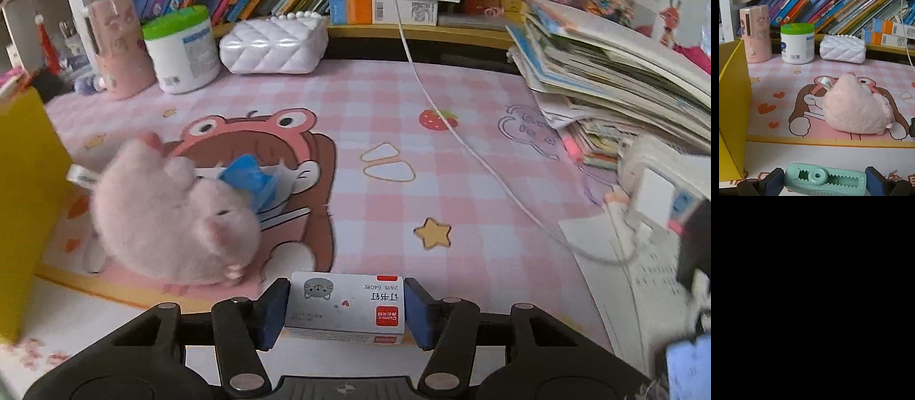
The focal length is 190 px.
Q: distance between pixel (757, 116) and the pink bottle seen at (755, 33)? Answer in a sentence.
The pink bottle seen at (755, 33) lies at a distance from pixel (757, 116) of about 267 mm.
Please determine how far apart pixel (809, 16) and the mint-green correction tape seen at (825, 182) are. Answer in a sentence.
The direct distance between pixel (809, 16) and the mint-green correction tape seen at (825, 182) works out to 577 mm.
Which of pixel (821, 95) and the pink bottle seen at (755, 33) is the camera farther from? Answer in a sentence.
Between pixel (821, 95) and the pink bottle seen at (755, 33), the greater distance from the camera belongs to the pink bottle seen at (755, 33).
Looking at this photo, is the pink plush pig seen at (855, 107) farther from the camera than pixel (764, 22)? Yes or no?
No
